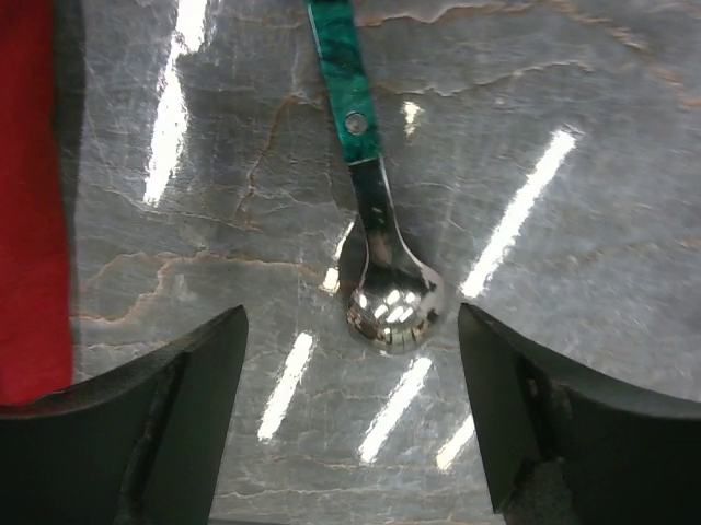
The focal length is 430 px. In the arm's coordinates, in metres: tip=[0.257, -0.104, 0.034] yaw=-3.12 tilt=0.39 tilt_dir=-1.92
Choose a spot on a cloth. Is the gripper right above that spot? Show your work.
Cloth: pixel (35, 328)
Spot straight below the gripper: (343, 279)
Offset right in the picture: about -0.110 m
Offset up in the picture: about -0.003 m
Picture right, in the arm's axes = (cos(yaw), sin(yaw)) = (cos(-3.12), sin(-3.12)) = (-1.000, -0.022)
Picture up, in the arm's axes = (-sin(yaw), cos(yaw)) = (0.022, -1.000)
Move = offset right * picture right + offset up * picture up = -0.110 * (-1.000, -0.022) + (-0.003) * (0.022, -1.000) = (0.110, 0.005) m
Target = tip + move = (0.257, -0.104) + (0.110, 0.005) = (0.367, -0.099) m
Length of the move = sqrt(0.110^2 + 0.005^2) = 0.110 m
Lined up (within 0.02 m)? 0.110 >= 0.02, so no
